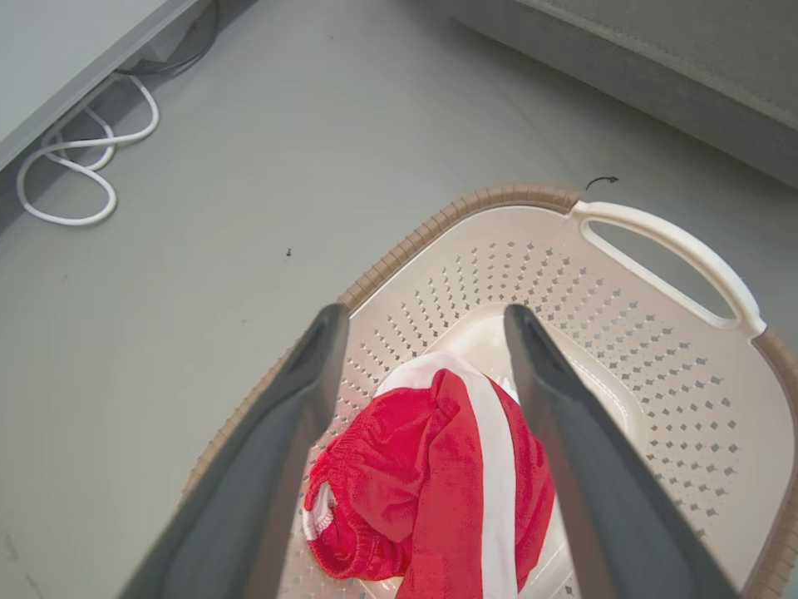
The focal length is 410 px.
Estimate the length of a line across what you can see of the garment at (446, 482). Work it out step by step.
Real size ≈ 16.5 cm
Opposite edges: (329, 445), (550, 515)
Apparent size = √((550 − 329)² + (515 − 445)²) = 232 px
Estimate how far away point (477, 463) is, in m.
0.266
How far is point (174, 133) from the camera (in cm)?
48.3
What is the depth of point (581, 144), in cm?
43.1
